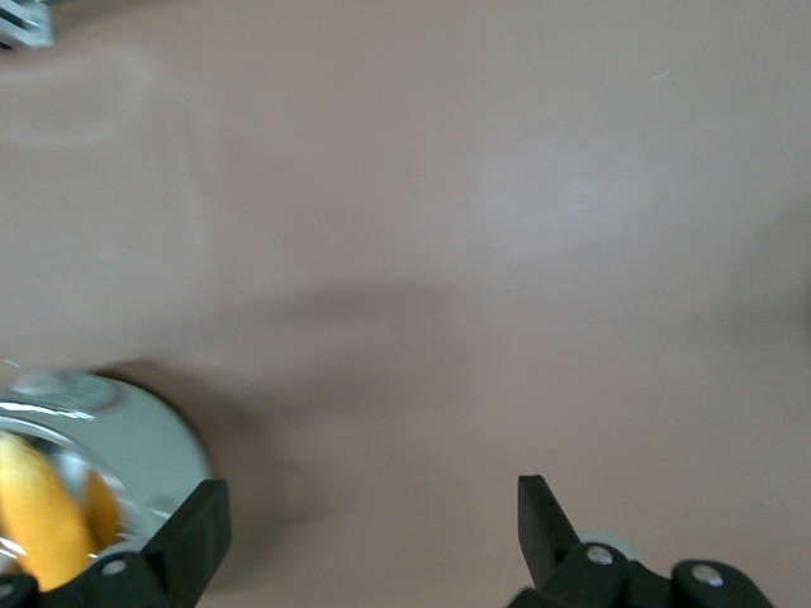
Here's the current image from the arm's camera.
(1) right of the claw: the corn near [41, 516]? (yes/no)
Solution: No
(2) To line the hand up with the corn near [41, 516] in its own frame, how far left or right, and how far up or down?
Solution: Left: 31.3 centimeters; down: 15.7 centimeters
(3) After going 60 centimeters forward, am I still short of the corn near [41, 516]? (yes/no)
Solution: No
